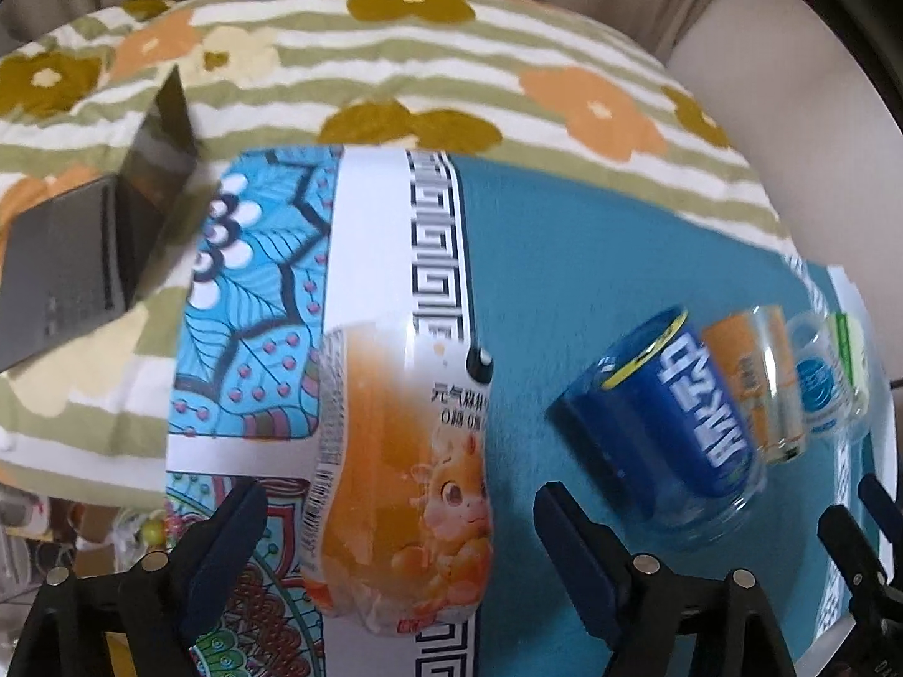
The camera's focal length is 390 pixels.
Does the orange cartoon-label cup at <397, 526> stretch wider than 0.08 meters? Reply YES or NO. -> NO
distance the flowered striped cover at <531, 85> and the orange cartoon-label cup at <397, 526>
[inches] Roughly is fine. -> 27
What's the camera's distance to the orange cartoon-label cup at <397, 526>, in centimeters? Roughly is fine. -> 9
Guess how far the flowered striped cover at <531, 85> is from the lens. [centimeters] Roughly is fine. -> 48
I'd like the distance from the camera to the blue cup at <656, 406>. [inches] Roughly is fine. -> 4
